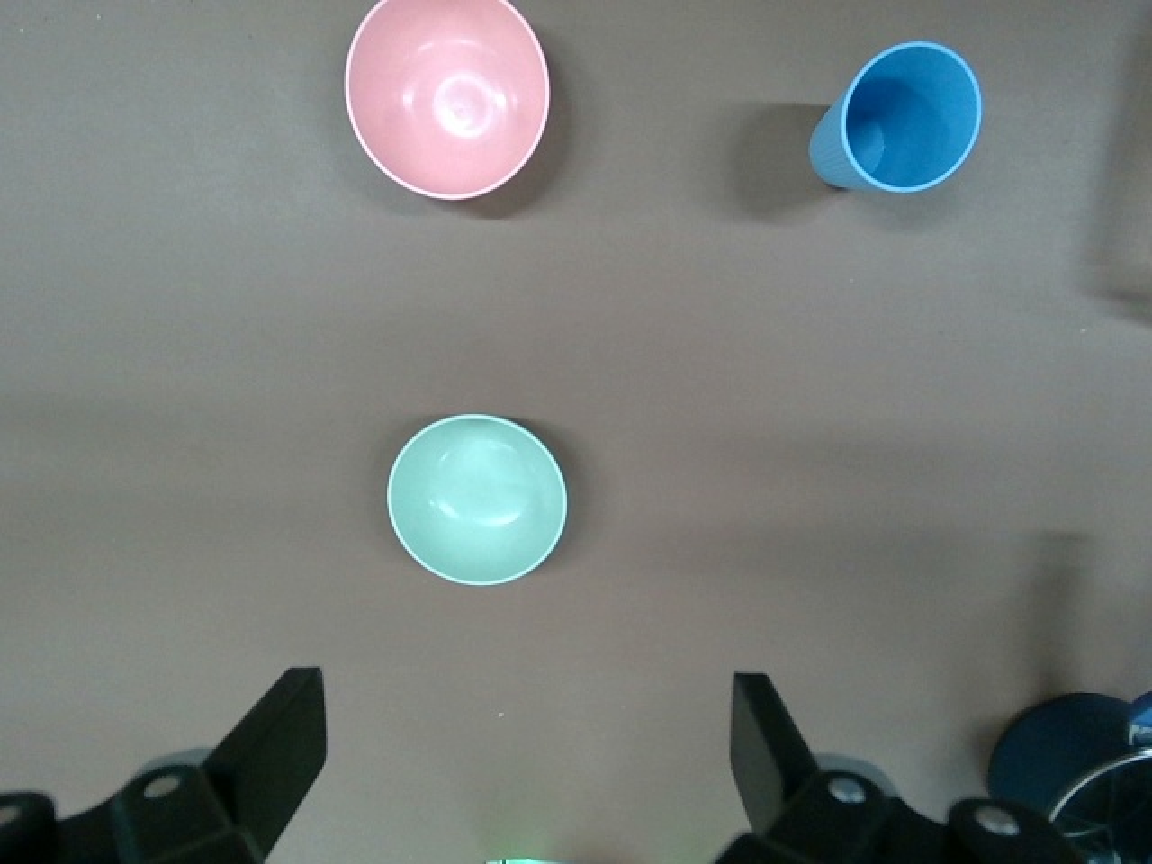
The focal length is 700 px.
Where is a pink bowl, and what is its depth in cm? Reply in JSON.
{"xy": [445, 76], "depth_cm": 49.8}
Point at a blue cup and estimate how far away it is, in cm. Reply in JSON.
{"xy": [902, 126], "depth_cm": 48.3}
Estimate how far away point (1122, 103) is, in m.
0.505
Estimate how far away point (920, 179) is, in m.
0.449
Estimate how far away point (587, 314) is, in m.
0.545
